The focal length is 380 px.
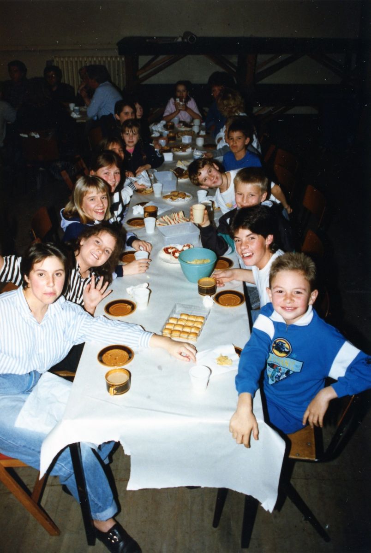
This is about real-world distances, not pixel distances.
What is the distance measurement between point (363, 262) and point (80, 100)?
6617mm

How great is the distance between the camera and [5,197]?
5.95 m

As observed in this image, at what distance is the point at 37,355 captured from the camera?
1897 mm

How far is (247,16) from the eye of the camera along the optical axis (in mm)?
8695

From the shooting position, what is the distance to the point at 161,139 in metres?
5.31

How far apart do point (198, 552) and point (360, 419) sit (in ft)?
4.65

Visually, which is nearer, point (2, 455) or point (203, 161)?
point (2, 455)

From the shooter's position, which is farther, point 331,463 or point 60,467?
point 331,463

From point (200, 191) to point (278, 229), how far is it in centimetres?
117

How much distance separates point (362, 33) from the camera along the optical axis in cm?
875

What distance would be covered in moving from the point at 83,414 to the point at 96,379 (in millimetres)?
184

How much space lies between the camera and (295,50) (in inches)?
298

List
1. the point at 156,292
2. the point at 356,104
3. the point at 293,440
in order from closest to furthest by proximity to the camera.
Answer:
the point at 293,440
the point at 156,292
the point at 356,104

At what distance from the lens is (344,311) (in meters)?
3.60

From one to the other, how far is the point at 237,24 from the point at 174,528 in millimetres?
9955

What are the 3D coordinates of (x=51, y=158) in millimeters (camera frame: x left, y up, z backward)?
(1924, 1704, -5469)

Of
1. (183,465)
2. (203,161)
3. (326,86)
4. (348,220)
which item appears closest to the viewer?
(183,465)

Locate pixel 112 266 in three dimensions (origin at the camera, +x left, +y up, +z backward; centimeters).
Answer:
(45, 6, -235)

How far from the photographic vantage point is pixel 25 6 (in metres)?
8.51

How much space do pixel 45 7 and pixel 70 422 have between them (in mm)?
10056

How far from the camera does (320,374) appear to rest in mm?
1783

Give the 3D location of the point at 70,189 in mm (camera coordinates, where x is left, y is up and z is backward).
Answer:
(1026, 778, -3398)

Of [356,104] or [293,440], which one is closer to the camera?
[293,440]
